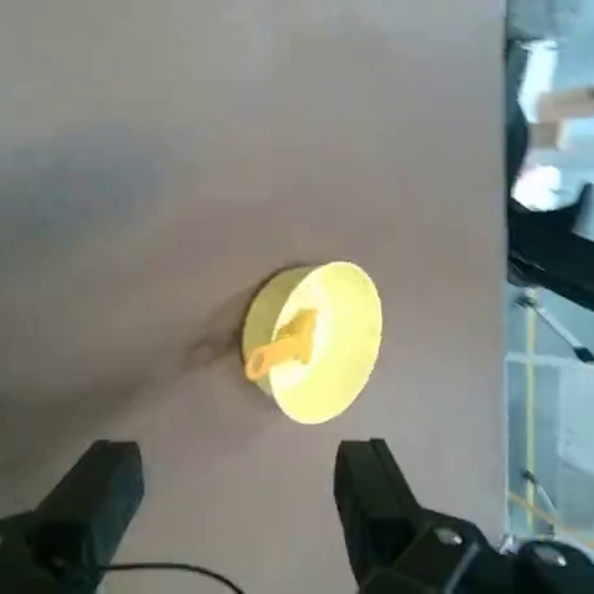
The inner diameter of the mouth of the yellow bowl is 11.1 cm.
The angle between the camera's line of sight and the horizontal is 44 deg.
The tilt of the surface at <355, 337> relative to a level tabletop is 67 deg.
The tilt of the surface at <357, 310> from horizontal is 68 deg.
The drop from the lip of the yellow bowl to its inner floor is 4.2 cm.
